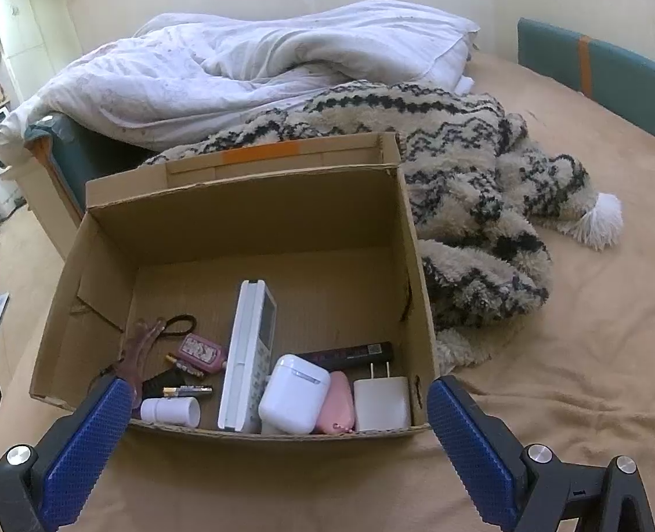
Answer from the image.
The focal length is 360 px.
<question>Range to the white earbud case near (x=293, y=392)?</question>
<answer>roughly 9.2 inches</answer>
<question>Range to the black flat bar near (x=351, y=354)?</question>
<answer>roughly 10.9 inches</answer>
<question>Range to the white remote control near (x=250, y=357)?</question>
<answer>roughly 9.8 inches</answer>
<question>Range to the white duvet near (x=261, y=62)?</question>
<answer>roughly 27.0 inches</answer>
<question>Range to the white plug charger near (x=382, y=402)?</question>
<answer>roughly 9.5 inches</answer>
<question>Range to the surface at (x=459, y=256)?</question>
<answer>roughly 11.4 inches</answer>
